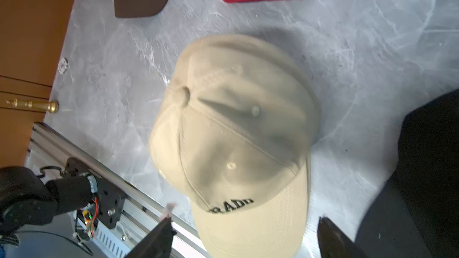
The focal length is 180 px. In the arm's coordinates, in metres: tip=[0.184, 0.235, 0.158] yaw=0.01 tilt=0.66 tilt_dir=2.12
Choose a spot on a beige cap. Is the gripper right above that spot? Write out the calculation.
Beige cap: pixel (235, 127)
Going straight down, the gripper lands at: (287, 180)
Offset right in the image ≈ -0.021 m
Offset up in the image ≈ 0.054 m
Image right, in the arm's axes = (cos(yaw), sin(yaw)) = (cos(0.01), sin(0.01)) = (1.000, 0.010)
Image up, in the arm's axes = (-sin(yaw), cos(yaw)) = (-0.010, 1.000)
Move = offset right * image right + offset up * image up = -0.021 * (1.000, 0.010) + 0.054 * (-0.010, 1.000) = (-0.022, 0.054) m
Goal = tip + move = (0.184, 0.235) + (-0.022, 0.054) = (0.162, 0.289) m
Length of the move = sqrt((-0.022)^2 + 0.054^2) = 0.058 m
Lined up (within 0.02 m)? 0.058 >= 0.02, so no
